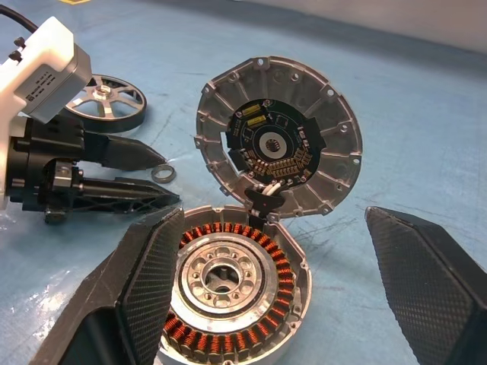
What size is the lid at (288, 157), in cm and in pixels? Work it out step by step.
True size ≈ 9.0 cm
Opposite edges: (239, 65), (319, 213)
Apparent size = √((319 − 239)² + (213 − 65)²) = 168 px
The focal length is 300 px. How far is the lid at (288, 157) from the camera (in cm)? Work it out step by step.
Distance from the camera = focal length × true size ÷ apparent size = 300 × 9.0 ÷ 168 = 16.1 cm
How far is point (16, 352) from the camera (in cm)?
15.8
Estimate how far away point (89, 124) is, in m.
0.275
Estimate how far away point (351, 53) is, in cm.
47.2
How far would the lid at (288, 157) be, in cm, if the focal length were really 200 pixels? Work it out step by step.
Distance from the camera = focal length × true size ÷ apparent size = 200 × 9.0 ÷ 168 = 10.7 cm
